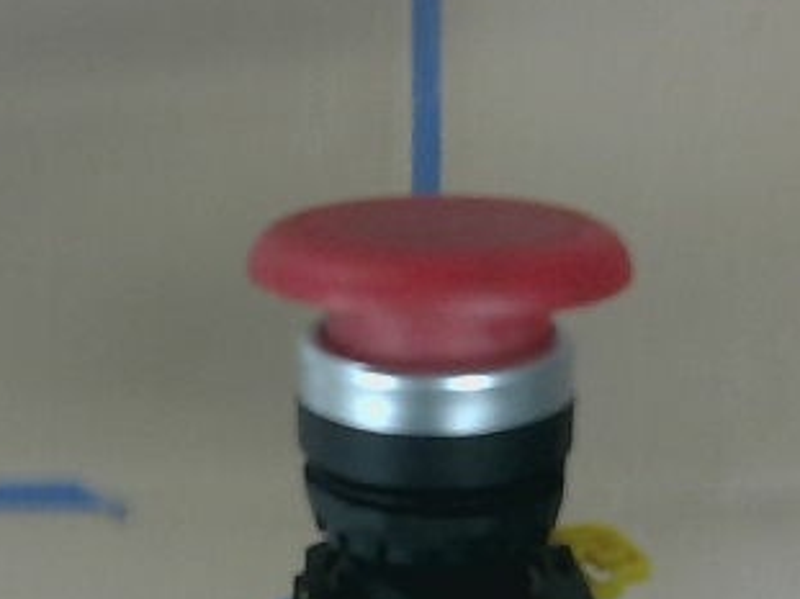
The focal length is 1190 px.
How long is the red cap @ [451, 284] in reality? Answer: 1.5in.
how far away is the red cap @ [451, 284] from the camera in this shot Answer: 4.6in.
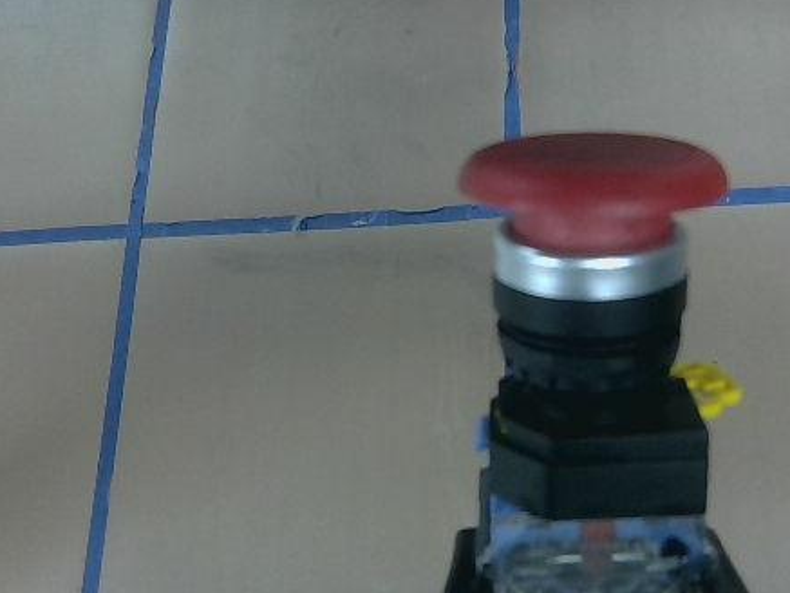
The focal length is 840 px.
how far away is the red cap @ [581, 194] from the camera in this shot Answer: 4.8in.
